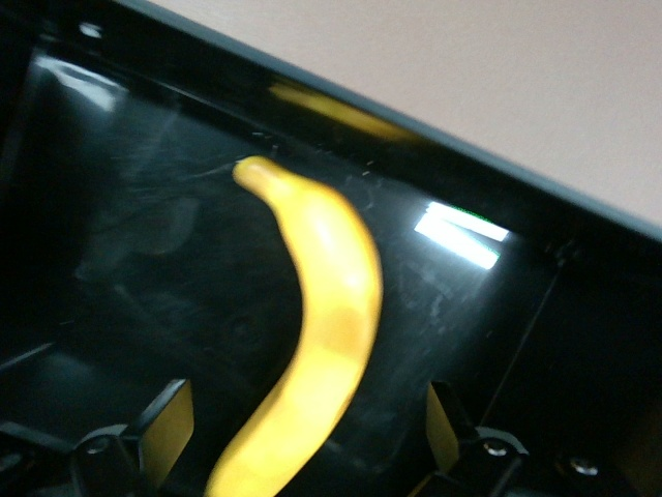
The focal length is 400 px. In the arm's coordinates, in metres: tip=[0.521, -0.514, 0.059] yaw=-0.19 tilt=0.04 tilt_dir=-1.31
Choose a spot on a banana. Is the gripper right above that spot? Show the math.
Banana: pixel (320, 330)
Going straight down, the gripper lands at: (311, 382)
Offset right in the picture ≈ 0.004 m
Offset up in the picture ≈ 0.024 m
Picture right, in the arm's axes = (cos(yaw), sin(yaw)) = (cos(-0.19), sin(-0.19)) = (0.982, -0.189)
Picture up, in the arm's axes = (-sin(yaw), cos(yaw)) = (0.189, 0.982)
Move = offset right × picture right + offset up × picture up = 0.004 × (0.982, -0.189) + 0.024 × (0.189, 0.982) = (0.008, 0.023) m
Goal = tip + move = (0.521, -0.514) + (0.008, 0.023) = (0.529, -0.491) m
Length of the move = √(0.008² + 0.023²) = 0.024 m
Lined up (within 0.02 m)? 0.024 ≥ 0.02, so no
